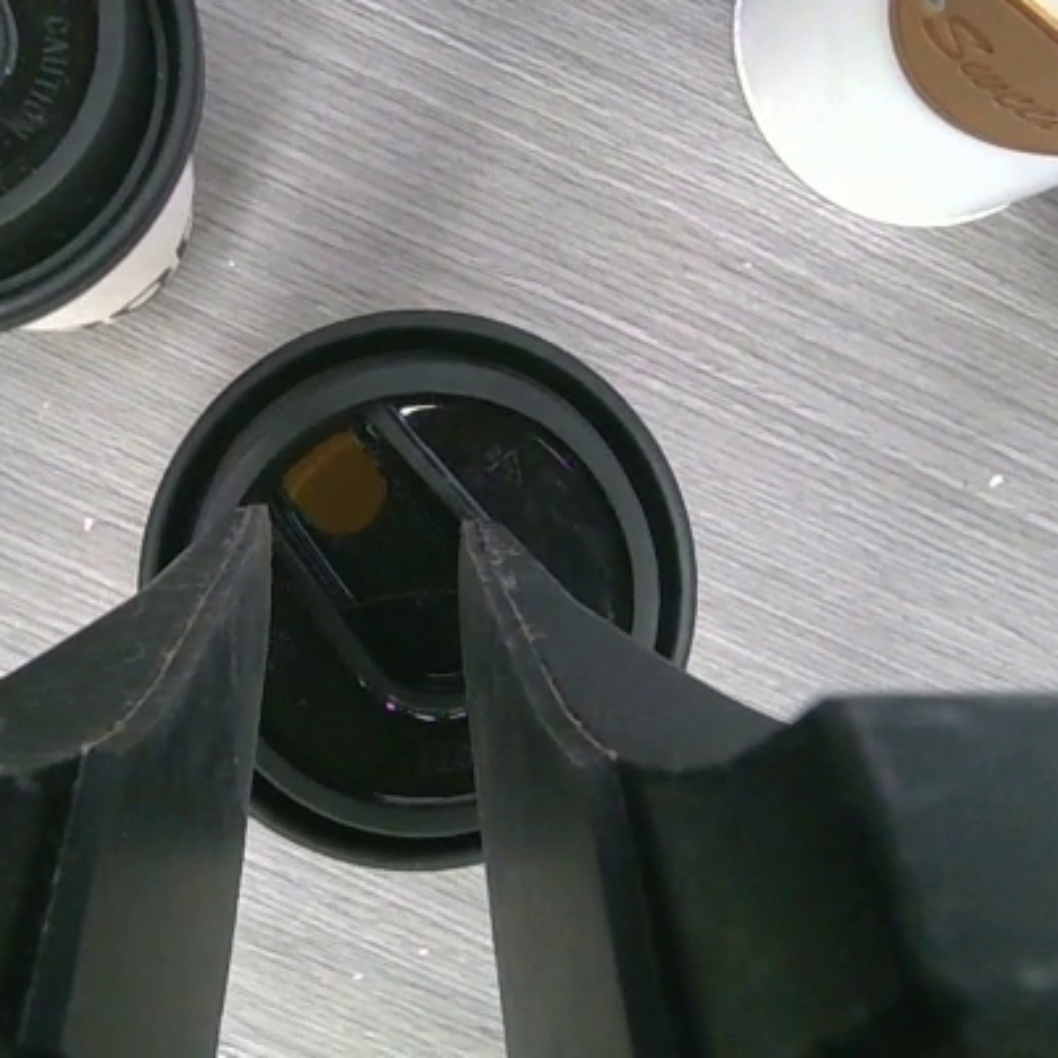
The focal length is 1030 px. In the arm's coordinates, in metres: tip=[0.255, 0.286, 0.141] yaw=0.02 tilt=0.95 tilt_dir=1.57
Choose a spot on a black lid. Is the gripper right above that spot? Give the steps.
Black lid: at (393, 427)
Going straight down, the gripper lands at: (357, 546)
Offset right in the picture ≈ 0.005 m
Offset up in the picture ≈ 0.018 m
Picture right, in the arm's axes = (cos(yaw), sin(yaw)) = (cos(0.02), sin(0.02)) = (1.000, 0.020)
Picture up, in the arm's axes = (-sin(yaw), cos(yaw)) = (-0.020, 1.000)
Move = offset right * picture right + offset up * picture up = 0.005 * (1.000, 0.020) + 0.018 * (-0.020, 1.000) = (0.005, 0.018) m
New position = tip + move = (0.255, 0.286) + (0.005, 0.018) = (0.260, 0.304) m
Length of the move = sqrt(0.005^2 + 0.018^2) = 0.019 m
Lined up (within 0.02 m)? 0.019 < 0.02, so yes
